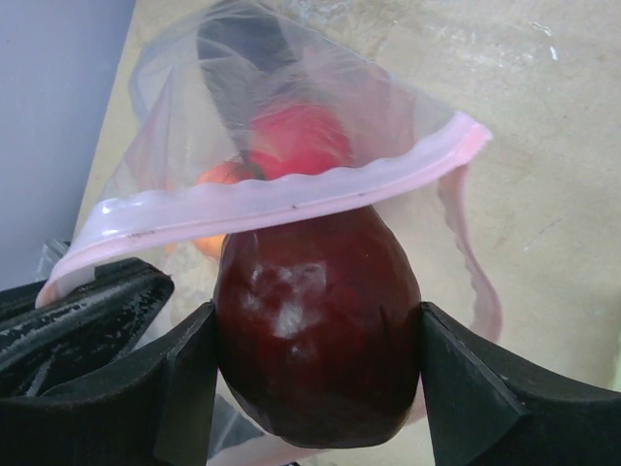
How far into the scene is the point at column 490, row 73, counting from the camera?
11.2 inches
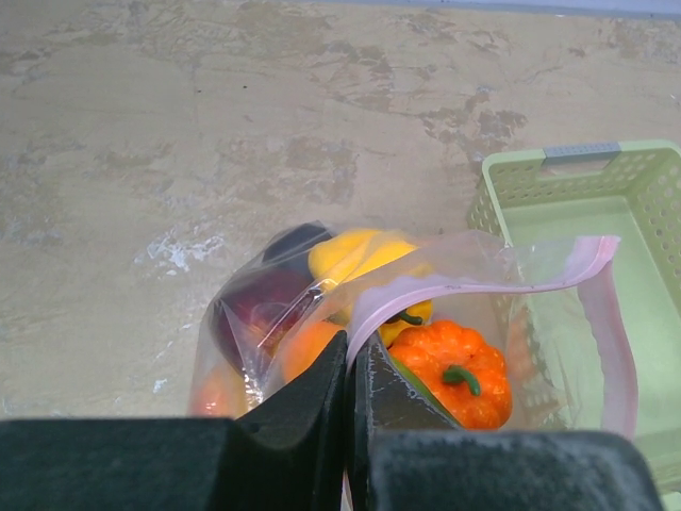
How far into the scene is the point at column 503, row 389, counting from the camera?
9.7 inches
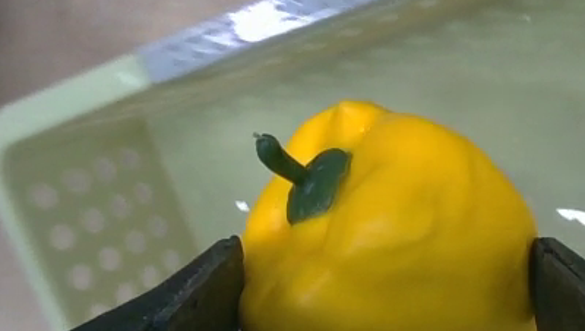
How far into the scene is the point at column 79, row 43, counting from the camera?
11.3 inches
